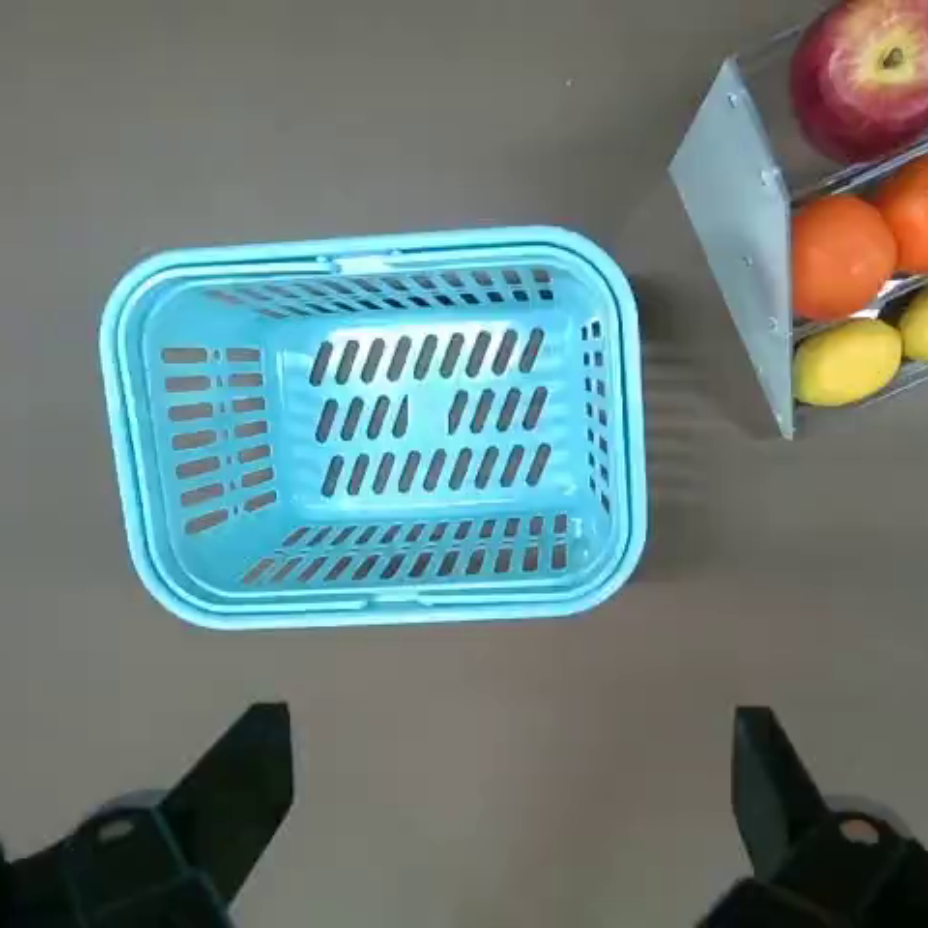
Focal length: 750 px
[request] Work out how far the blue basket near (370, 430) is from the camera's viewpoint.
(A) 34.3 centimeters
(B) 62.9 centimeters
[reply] B
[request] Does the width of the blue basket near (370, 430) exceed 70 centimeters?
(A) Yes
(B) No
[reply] B
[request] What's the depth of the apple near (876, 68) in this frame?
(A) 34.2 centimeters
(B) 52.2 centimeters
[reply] A
